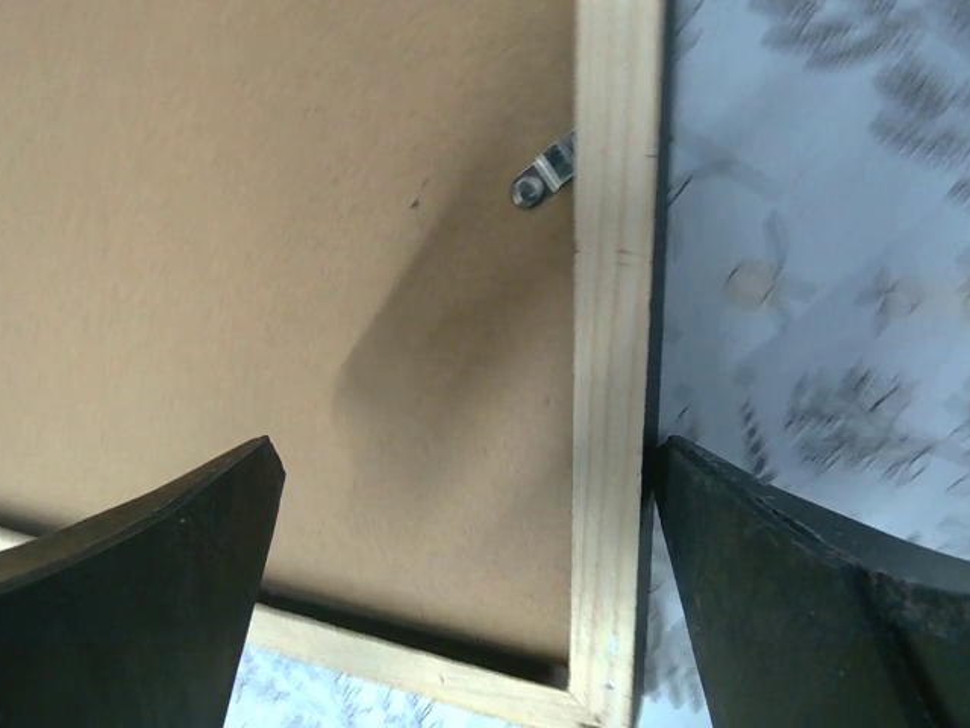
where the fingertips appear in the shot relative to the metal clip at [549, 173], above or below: below
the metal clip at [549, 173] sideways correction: 0.7 inches right
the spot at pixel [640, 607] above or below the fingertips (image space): below
